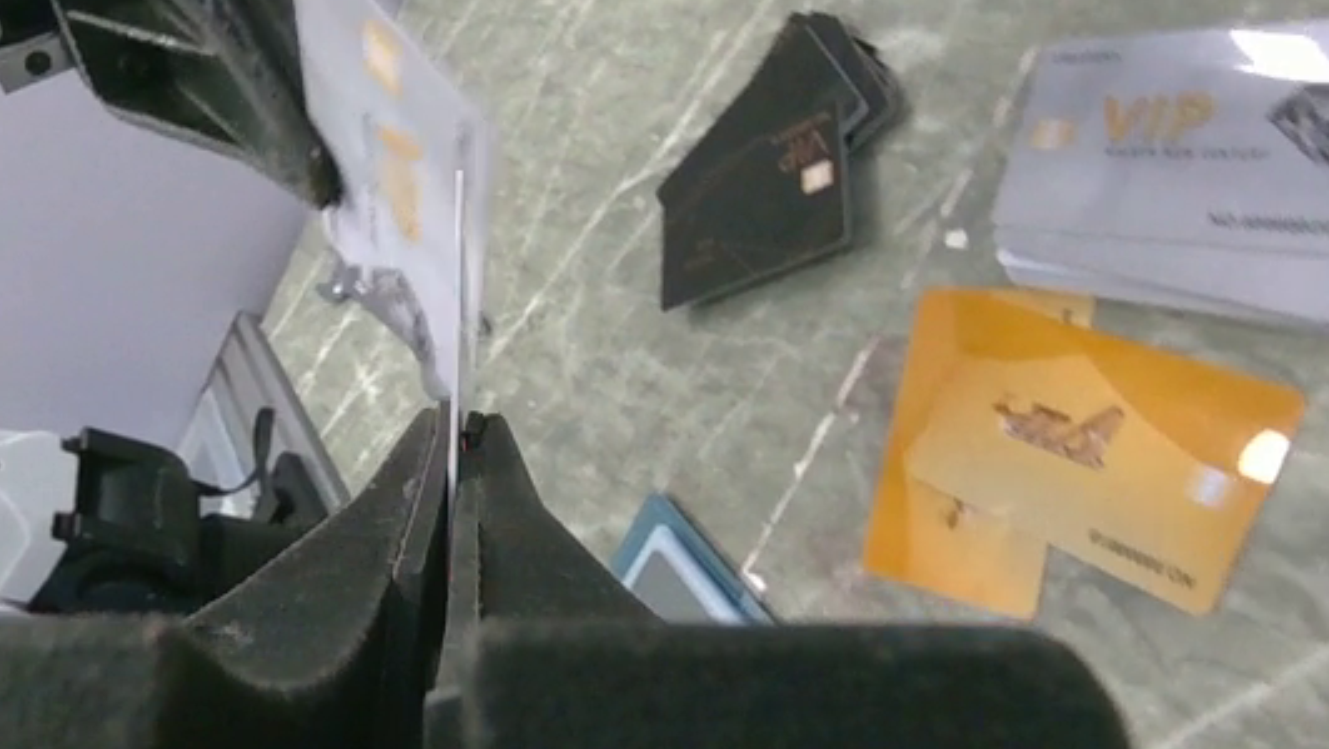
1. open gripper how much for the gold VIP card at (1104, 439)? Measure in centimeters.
Looks like 5.3cm.
